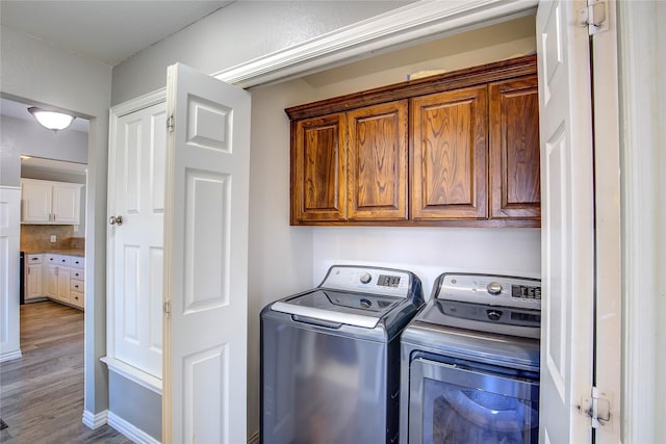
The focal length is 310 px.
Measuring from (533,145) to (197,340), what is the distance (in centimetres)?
168

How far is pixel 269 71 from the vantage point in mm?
1382

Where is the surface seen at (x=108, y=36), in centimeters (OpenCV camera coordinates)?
(-126, -104, 177)

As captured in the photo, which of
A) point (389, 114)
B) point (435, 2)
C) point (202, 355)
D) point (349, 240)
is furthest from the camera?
point (349, 240)

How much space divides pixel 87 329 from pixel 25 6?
184cm

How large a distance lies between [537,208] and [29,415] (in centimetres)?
339

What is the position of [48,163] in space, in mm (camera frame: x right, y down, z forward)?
(-4491, -920, 4953)

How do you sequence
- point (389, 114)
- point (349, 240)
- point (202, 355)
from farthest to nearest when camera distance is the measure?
point (349, 240), point (389, 114), point (202, 355)

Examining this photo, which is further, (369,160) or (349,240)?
(349,240)

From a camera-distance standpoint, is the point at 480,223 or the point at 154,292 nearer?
the point at 480,223

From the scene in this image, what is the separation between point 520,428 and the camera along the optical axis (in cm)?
115

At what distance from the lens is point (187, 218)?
128cm

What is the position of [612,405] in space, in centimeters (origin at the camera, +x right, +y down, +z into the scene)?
(52, 34, 58)

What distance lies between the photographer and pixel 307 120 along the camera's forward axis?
200cm

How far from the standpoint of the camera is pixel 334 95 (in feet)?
7.39

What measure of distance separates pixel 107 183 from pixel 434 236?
2.13 m

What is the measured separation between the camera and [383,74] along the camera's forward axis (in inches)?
82.1

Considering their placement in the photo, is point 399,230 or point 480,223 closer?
point 480,223

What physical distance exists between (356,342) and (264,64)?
1298 mm

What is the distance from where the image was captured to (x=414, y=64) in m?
1.96

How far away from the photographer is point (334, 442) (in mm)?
1479

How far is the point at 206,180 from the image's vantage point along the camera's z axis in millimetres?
1354

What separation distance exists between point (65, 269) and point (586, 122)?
257 inches
